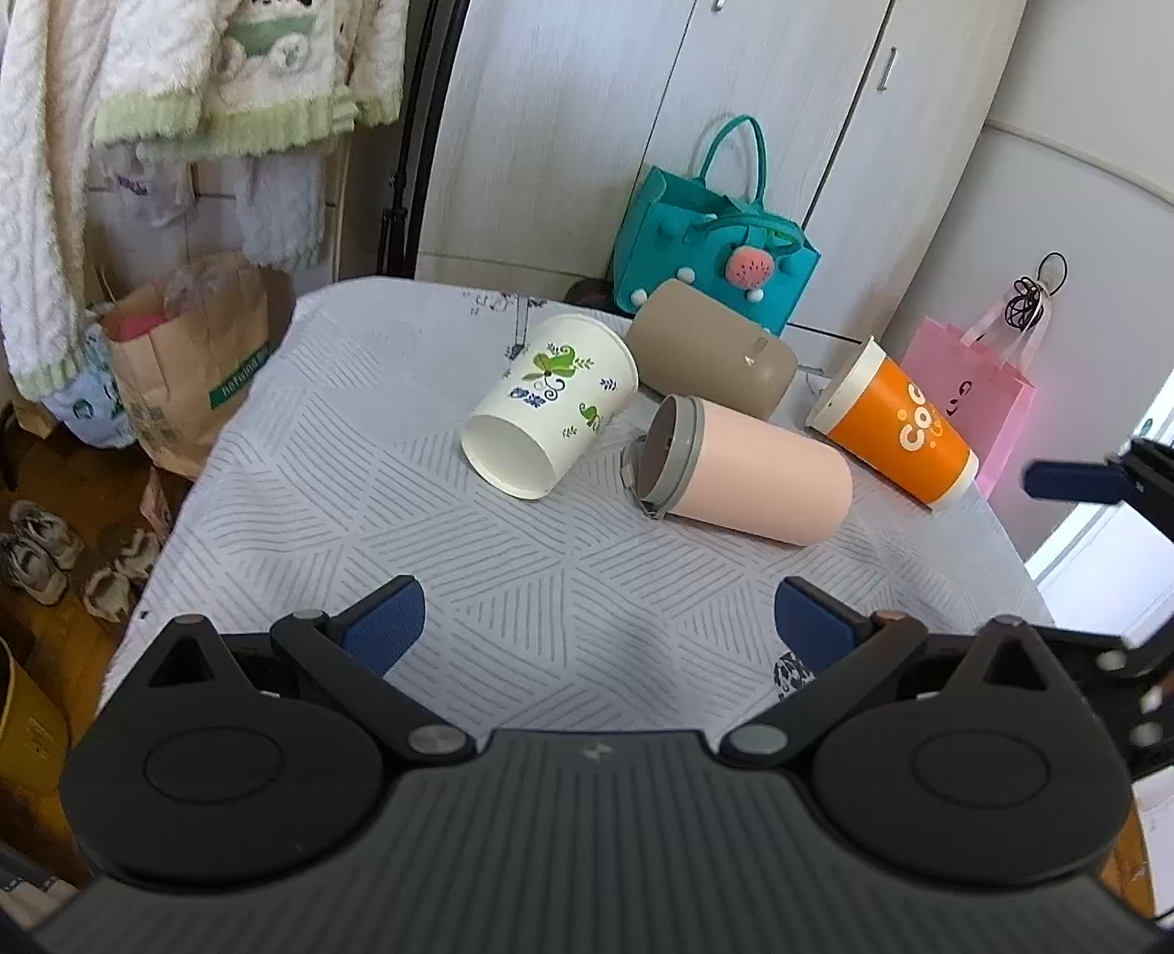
**Question:** Which side of the frame, right or left, is free of the orange cup @ (874, 412)?
**Answer:** Left

**Question:** To line the tan cup @ (687, 343) up vertically with the orange cup @ (874, 412) in the picture, must the tan cup @ (687, 343) slide to the left?
**Answer:** No

